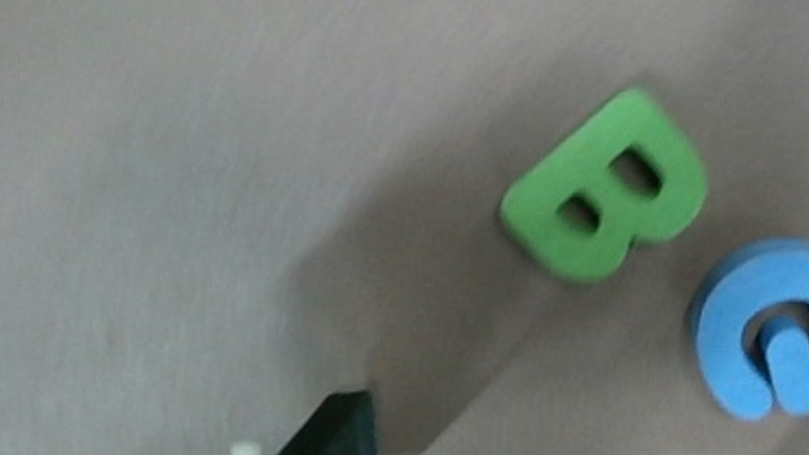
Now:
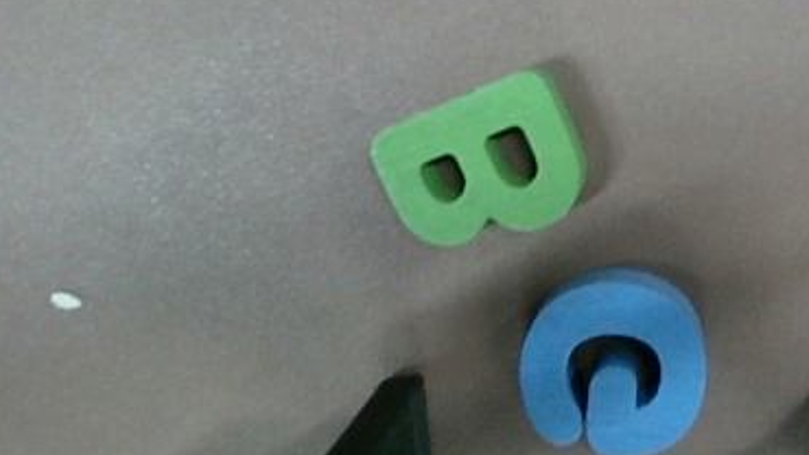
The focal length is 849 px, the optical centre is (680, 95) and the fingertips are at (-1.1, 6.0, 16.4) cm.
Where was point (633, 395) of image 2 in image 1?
[808, 351]
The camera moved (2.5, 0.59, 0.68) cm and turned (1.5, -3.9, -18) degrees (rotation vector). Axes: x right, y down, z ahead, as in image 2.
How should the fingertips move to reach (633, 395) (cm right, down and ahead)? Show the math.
Match in image 1: (808, 351)
Lens distortion: small
With the camera's turn undone = (808, 351) rotated by (-1.5, 3.9, 18) degrees = (777, 414)
Disparity in x = 777 − 633 = 144 px
Pixels from centre = 777 − 680 = 97 px
Depth = (focal length × move right − pixels from centre × move ahead) ÷ disparity = (849 × 2.5 − 97 × 0.68) ÷ 144 = (2122.5 − 65.96) ÷ 144 = 2056.54 ÷ 144 = 14.3 cm
Right of the camera = (x − centre x) × depth ÷ focal length = (633 − 680) × 14.3 ÷ 849 = -0.8 cm
Down from the camera = (y − centre y) × depth ÷ focal length = (395 − 95) × 14.3 ÷ 849 = 5.1 cm
From the fingertips = (right, down, depth) − fingertips = (-0.8, 5.1, 14.3) − (-1.1, 6.0, 16.4) = (0.3, -0.9, -2.1) cm
Would closing now pinch that exact spot? maybe
